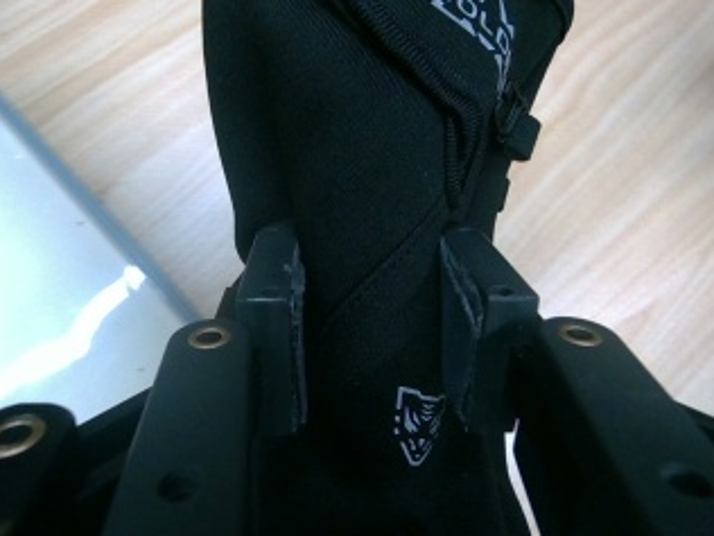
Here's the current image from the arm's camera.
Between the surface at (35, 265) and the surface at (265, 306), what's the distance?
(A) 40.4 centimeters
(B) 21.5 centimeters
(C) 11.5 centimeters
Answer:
(B) 21.5 centimeters
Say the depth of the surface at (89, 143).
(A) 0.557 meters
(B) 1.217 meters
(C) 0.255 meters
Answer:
(C) 0.255 meters
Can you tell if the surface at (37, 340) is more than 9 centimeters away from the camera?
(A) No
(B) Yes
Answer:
(B) Yes
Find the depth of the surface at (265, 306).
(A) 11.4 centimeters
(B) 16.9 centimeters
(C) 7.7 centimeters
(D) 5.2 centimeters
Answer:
(C) 7.7 centimeters
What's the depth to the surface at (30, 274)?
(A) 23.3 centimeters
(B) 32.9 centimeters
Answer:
(A) 23.3 centimeters
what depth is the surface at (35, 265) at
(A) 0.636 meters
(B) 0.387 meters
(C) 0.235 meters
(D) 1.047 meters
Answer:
(C) 0.235 meters
